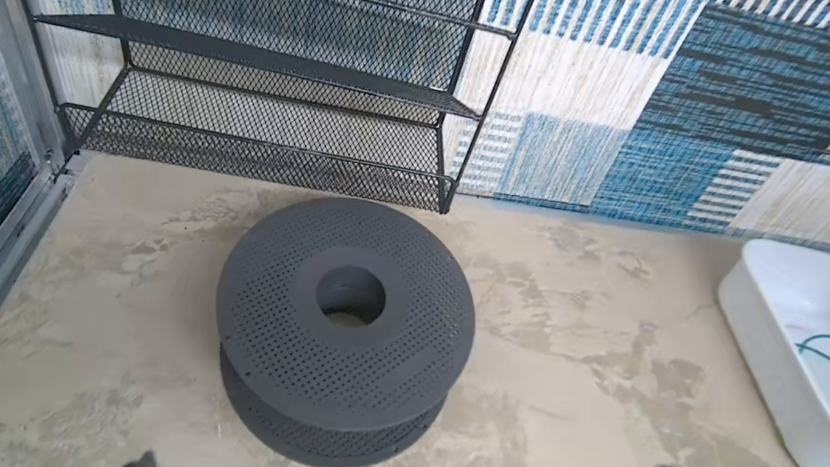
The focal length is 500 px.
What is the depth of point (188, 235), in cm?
47.8
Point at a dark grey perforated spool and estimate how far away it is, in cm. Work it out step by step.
Location: (280, 322)
Opposite edges: (218, 333), (474, 333)
Size in pixels = 474 - 218 = 256 px
Real size: about 18.8 cm
Depth = focal length * real size / size in pixels = 500 * 18.8 / 256 = 36.7 cm
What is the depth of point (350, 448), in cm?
37.3
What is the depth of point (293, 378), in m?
0.333
